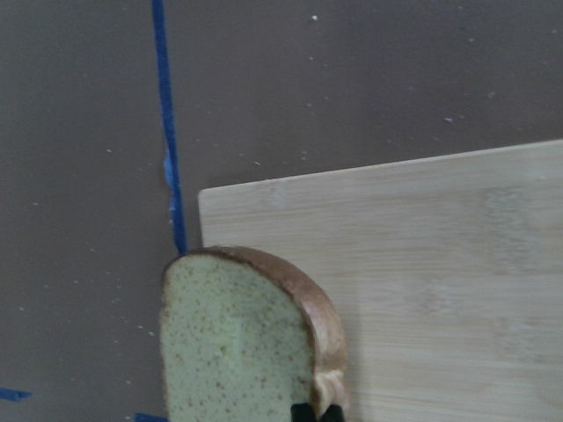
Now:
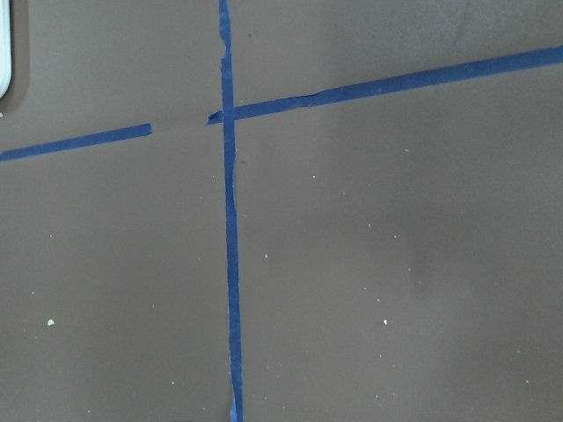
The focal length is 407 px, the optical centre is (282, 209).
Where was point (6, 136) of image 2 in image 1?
out of view
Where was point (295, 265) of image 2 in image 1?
out of view
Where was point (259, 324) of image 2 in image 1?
[187, 62]
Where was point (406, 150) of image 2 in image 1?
out of view
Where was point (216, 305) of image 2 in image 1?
[144, 55]
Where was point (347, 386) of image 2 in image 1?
[278, 102]
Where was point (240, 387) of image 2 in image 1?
[173, 135]
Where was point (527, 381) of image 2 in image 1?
[470, 38]
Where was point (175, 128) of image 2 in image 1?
out of view
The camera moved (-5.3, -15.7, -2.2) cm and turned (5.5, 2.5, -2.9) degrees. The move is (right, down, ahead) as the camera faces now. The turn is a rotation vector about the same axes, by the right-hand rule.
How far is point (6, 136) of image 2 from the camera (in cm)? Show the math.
In image 1: out of view, so can't triangulate
Estimated depth ≈ 40.5 cm
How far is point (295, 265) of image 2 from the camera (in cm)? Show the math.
In image 1: out of view, so can't triangulate
Estimated depth ≈ 28.5 cm
